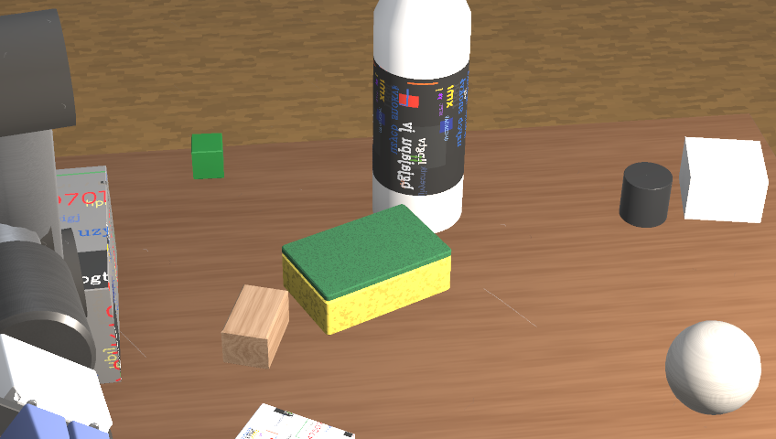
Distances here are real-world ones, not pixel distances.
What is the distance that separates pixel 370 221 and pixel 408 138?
0.073 m

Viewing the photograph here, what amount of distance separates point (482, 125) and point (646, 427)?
164.9 cm

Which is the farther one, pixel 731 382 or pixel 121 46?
pixel 121 46

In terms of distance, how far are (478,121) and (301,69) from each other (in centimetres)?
37.2

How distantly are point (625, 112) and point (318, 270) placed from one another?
167.2 cm

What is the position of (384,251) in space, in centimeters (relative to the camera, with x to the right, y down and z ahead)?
(-0.2, 2.5, 115.0)

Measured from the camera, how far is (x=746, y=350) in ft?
3.390

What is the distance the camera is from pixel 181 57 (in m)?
2.857

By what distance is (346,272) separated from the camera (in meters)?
1.130

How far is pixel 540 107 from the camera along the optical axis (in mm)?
2726

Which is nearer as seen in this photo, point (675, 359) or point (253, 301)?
point (675, 359)

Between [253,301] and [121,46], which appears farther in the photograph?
[121,46]

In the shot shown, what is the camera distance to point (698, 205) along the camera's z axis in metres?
1.248

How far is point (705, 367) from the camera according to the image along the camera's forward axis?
102.7cm

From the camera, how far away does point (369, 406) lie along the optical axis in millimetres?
1070

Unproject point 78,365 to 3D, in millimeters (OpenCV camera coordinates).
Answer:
(-151, 71, 724)

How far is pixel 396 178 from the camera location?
1207 millimetres
